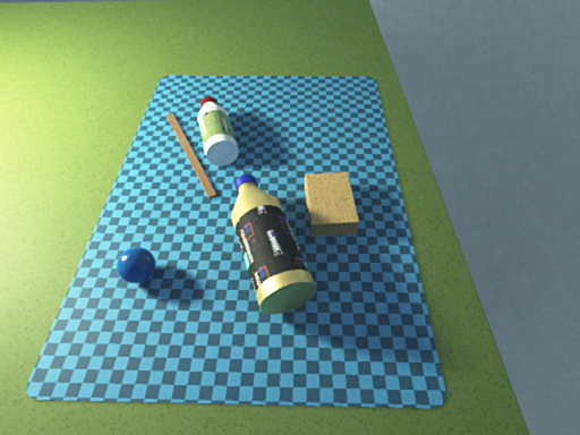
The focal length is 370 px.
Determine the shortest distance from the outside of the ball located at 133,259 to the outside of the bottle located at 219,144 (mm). 171 mm
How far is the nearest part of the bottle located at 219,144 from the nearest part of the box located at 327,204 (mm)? 112 mm
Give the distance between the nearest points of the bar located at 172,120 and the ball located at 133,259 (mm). 117 mm
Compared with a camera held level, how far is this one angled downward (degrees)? 52 deg
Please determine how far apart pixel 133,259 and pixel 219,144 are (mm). 209 mm
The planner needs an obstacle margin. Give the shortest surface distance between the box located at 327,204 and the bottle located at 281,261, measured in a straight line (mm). 29 mm
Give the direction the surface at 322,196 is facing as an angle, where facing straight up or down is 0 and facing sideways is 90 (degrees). 0 deg
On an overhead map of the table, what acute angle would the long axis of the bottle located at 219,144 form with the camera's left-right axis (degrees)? 74 deg
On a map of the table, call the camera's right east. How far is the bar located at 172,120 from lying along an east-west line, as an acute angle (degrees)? 62 deg
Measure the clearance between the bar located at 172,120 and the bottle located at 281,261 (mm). 39 mm
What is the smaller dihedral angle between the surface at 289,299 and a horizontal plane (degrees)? 90 deg
